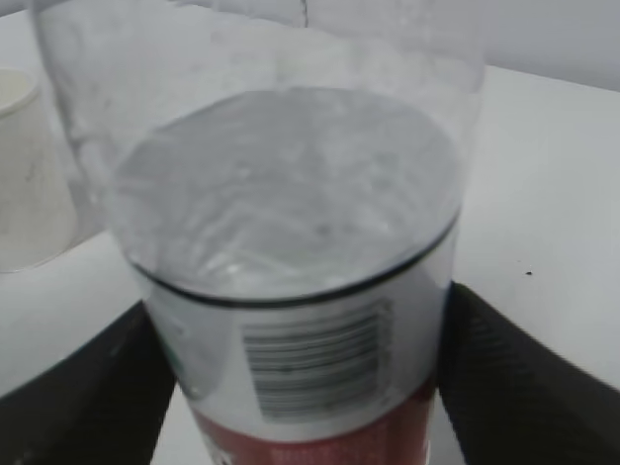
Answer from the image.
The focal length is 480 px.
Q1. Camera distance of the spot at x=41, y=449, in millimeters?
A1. About 62 millimeters from the camera.

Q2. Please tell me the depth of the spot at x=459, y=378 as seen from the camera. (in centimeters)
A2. 10.6 centimeters or so.

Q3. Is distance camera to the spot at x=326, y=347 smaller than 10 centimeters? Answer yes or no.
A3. Yes.

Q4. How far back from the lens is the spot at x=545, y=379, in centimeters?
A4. 7.9 centimeters, roughly.

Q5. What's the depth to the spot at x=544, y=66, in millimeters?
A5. The depth is 404 millimeters.

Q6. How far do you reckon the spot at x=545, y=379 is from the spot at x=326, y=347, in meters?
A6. Close to 0.039 meters.

